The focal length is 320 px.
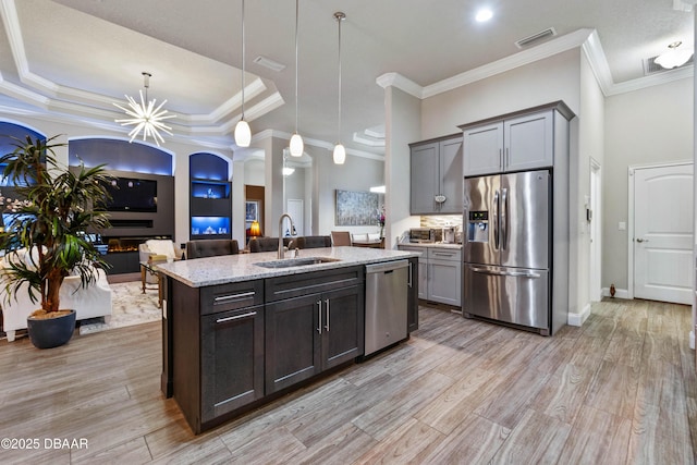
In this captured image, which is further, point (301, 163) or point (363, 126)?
point (301, 163)

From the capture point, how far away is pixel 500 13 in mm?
3232

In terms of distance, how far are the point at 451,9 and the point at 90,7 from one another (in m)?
3.57

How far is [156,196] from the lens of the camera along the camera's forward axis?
7.20 meters

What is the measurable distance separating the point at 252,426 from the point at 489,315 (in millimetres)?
2963

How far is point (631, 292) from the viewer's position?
4918 millimetres

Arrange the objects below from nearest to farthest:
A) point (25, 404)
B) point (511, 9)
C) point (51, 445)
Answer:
point (51, 445), point (25, 404), point (511, 9)

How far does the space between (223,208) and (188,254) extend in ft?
18.4

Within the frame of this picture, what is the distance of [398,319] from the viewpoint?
120 inches

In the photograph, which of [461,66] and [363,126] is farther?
[363,126]

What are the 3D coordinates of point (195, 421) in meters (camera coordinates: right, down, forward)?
(-0.89, 1.10, 1.84)

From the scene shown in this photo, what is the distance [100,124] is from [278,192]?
3.83 meters

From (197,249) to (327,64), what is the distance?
2.99 m

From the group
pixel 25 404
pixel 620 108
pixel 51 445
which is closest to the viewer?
pixel 51 445

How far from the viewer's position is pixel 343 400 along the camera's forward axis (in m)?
2.21

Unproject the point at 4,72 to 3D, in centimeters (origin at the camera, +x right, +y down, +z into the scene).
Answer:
(-514, -240, 473)

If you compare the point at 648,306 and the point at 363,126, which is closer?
the point at 648,306

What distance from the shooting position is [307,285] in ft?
7.50

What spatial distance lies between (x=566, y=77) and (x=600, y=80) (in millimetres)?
1354

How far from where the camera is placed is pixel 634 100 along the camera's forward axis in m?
4.80

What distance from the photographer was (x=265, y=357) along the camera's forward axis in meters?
2.06

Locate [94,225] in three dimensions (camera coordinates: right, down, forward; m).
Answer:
(-2.72, -0.07, 3.38)

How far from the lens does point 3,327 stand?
129 inches
